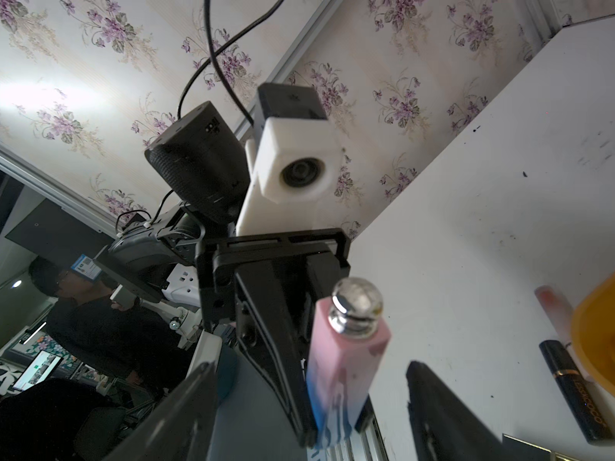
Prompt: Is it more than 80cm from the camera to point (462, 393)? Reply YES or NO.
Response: NO

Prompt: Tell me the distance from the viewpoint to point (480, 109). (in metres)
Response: 0.661m

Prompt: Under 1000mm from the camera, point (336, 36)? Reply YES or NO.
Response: YES

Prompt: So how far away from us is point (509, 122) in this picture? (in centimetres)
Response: 50.3cm

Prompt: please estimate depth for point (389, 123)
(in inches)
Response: 25.7in

